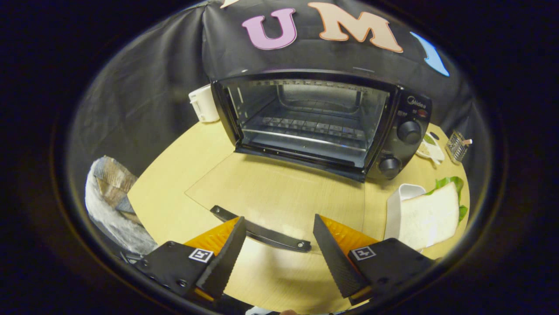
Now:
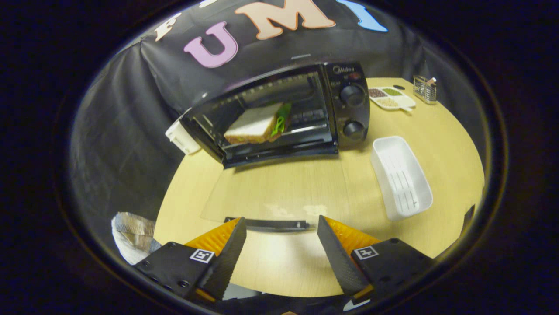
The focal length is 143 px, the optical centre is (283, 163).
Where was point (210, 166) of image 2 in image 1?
[220, 143]
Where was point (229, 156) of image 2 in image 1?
[245, 141]
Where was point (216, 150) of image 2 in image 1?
[235, 129]
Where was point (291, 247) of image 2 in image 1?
[272, 263]
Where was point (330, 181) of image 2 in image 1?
[342, 207]
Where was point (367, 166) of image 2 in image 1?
[382, 205]
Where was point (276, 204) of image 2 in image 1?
[276, 212]
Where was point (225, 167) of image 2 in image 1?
[236, 150]
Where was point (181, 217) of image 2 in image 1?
[166, 185]
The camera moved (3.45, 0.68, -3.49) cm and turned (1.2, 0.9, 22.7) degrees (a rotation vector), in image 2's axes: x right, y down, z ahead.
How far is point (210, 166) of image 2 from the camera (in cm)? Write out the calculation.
Same point in image 1: (220, 143)
Lens distortion: too large to triangulate
Estimated depth ≈ 41.1 cm
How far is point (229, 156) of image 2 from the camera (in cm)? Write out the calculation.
Same point in image 1: (245, 141)
Lens distortion: small
Without the rotation = (245, 141) rotated by (-1.2, -0.9, -22.7) degrees = (238, 161)
Disparity in x = 238 - 229 = 9 px, too small to triangulate
Estimated depth ≈ 32.6 cm
